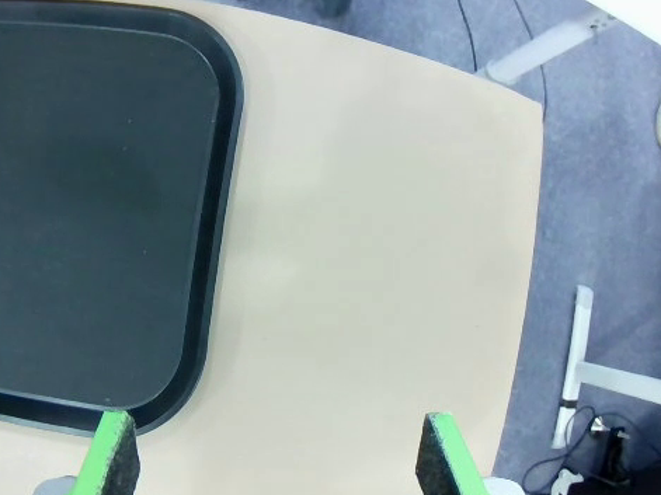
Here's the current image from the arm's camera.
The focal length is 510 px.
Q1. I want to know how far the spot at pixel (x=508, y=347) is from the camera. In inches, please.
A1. 14.3 inches from the camera.

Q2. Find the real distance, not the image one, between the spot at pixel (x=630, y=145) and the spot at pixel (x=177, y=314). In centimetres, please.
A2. I get 171.2 centimetres.

